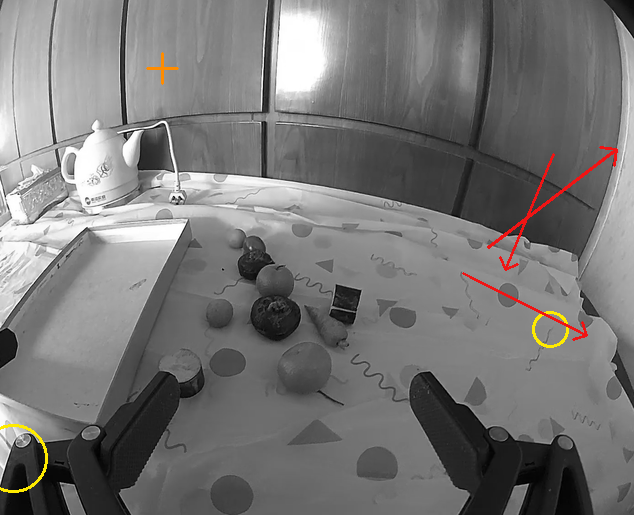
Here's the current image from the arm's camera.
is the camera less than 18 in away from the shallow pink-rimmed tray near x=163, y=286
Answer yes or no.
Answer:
Yes.
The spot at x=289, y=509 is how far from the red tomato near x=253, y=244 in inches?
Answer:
11.3 in.
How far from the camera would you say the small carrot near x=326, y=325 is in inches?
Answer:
9.8 in.
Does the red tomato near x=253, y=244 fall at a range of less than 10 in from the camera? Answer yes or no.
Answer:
No.
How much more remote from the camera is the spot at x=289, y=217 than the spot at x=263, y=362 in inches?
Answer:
7.9 in.
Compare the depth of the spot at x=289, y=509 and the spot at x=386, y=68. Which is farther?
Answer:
The spot at x=386, y=68.
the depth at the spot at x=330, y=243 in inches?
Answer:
15.8 in.
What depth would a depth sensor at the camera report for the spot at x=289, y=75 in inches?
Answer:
17.0 in.
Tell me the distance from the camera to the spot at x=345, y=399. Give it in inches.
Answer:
7.8 in.
